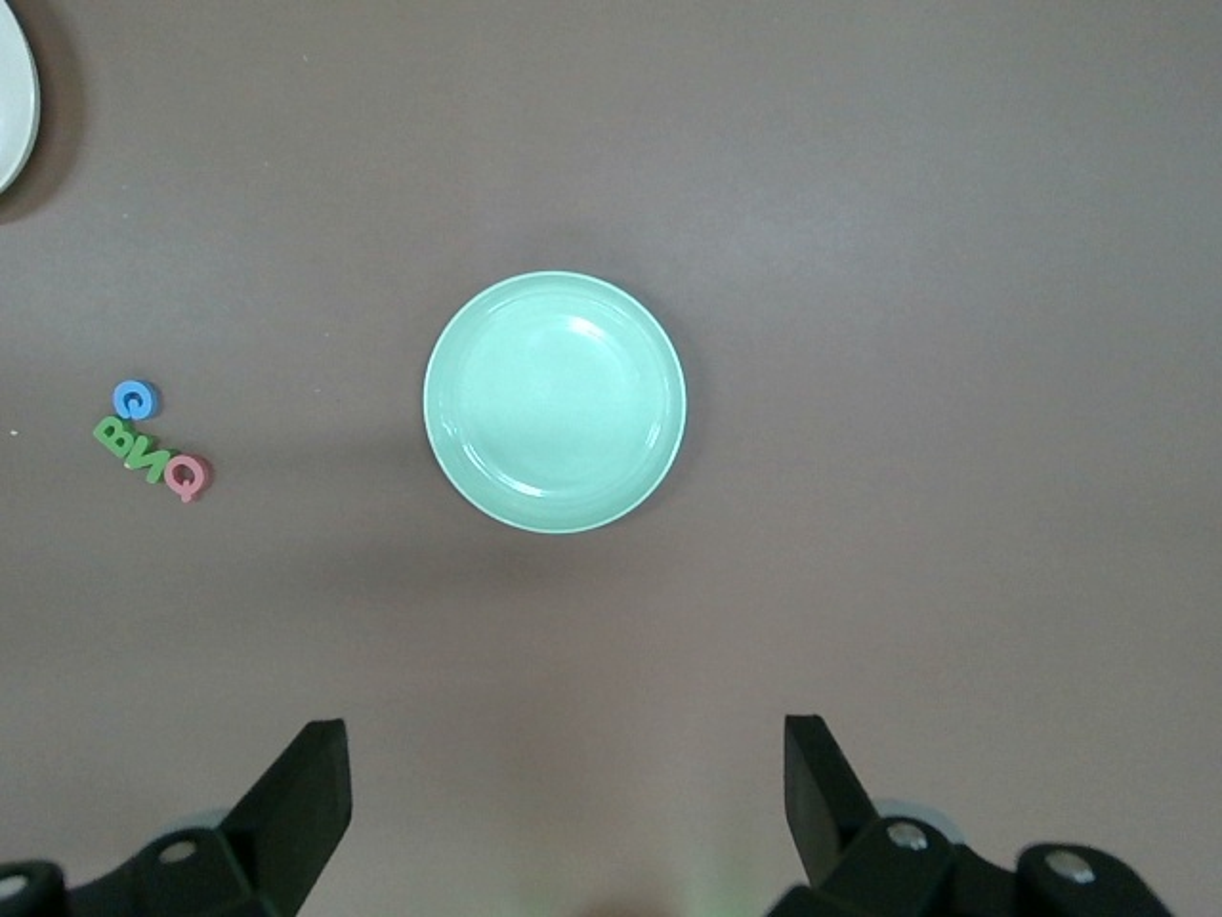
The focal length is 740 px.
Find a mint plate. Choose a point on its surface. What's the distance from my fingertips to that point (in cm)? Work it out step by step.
Where the fingertips would meet: at (566, 730), depth ~ 16.4 cm
Mint plate: at (554, 402), depth ~ 58.0 cm
Ahead = object depth - fingertip depth = 58.0 - 16.4 = 41.6 cm
Right of the fingertips ~ -3.7 cm
Down from the fingertips ~ -10.6 cm
Straight-line distance = sqrt(ahead**2 + right**2 + down**2) = sqrt(41.6**2 + (-3.7)**2 + (-10.6)**2) = 43.1 cm
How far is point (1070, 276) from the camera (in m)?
0.56
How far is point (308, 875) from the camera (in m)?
0.13
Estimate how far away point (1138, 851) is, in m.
0.64
